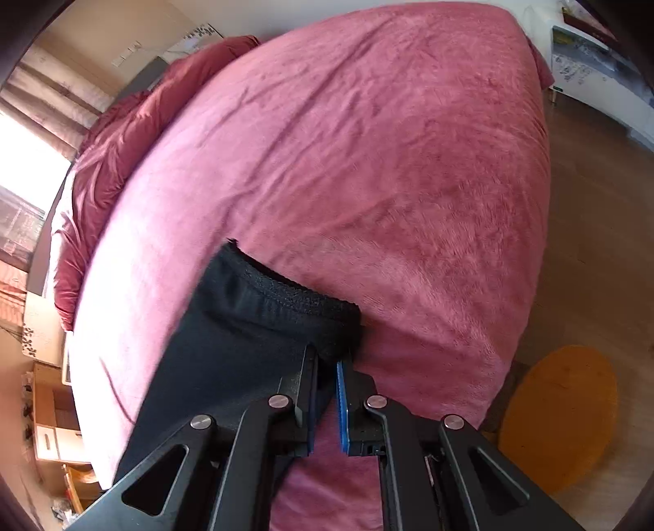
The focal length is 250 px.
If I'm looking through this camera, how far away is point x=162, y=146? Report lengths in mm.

Depth: 584 millimetres.

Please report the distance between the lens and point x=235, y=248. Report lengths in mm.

Approximately 182 millimetres.

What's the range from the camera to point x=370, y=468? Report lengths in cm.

It's 11.4 centimetres away.

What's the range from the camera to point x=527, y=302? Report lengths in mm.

Looks like 108 millimetres.

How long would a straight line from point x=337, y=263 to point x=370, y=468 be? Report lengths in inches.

roughly 5.2 inches

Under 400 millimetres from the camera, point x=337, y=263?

yep

